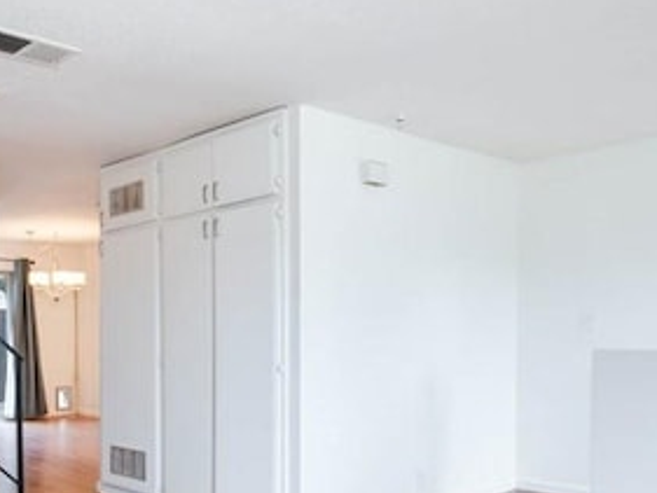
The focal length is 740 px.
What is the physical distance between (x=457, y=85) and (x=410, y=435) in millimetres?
2270

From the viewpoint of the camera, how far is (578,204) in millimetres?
6101

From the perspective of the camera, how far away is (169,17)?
3.02 meters

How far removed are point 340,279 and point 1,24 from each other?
7.92 ft

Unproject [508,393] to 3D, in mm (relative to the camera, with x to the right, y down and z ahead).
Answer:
(1346, 1164, 6125)

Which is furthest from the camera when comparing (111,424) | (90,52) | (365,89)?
(111,424)

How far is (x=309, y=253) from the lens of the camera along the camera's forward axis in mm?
4349

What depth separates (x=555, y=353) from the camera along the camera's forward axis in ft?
20.0

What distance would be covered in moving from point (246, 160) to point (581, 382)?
3.13m

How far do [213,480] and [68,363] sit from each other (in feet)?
22.4

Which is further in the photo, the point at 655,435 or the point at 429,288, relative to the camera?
the point at 429,288

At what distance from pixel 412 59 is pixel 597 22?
766 millimetres

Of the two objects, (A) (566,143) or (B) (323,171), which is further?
(A) (566,143)

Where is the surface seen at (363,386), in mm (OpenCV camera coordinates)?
(192, 875, 4688)

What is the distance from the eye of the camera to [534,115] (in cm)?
495

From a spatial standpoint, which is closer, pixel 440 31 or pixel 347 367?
pixel 440 31

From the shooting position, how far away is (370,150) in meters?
4.88

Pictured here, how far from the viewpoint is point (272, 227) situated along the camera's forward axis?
4386mm

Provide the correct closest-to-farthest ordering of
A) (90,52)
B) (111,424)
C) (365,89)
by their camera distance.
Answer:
(90,52) < (365,89) < (111,424)

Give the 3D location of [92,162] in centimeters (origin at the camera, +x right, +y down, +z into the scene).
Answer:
(-180, -65, 548)

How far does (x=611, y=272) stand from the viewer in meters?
5.90

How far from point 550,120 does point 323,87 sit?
170cm

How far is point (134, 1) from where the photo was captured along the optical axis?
2846mm
